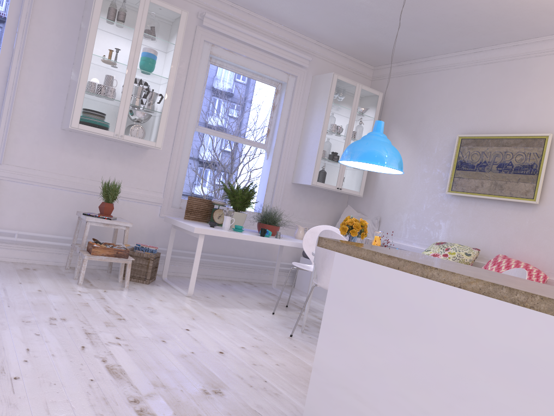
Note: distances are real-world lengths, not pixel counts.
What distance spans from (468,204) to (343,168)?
4.92ft

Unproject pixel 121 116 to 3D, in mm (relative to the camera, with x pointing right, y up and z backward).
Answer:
(-1379, 809, -4286)

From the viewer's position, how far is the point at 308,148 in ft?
18.6

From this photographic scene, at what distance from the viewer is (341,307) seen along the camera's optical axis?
78.6 inches

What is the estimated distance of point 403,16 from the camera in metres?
4.59

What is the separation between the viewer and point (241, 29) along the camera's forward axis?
5120mm

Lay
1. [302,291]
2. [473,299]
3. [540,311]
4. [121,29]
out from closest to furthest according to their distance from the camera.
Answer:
[540,311]
[473,299]
[121,29]
[302,291]

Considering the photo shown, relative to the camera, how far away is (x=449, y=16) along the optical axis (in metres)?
4.41

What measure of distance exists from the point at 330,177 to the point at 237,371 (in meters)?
3.35

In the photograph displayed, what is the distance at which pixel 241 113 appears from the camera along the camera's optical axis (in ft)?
18.2

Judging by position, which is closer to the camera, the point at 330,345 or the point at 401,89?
the point at 330,345

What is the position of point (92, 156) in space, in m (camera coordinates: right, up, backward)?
(-1.74, 0.48, -4.57)

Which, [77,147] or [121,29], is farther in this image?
[77,147]

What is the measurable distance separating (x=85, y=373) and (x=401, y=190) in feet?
13.9

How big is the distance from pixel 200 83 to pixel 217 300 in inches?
90.3

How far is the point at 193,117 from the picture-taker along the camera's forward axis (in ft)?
16.8

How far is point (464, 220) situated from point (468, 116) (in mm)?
1108

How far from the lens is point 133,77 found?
430 centimetres

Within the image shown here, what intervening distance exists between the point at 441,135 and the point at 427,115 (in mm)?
335

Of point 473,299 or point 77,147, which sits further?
point 77,147

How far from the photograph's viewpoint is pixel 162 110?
4.48m

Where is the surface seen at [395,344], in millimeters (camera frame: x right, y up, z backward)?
(426, -489, -1737)

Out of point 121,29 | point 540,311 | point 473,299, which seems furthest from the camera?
point 121,29
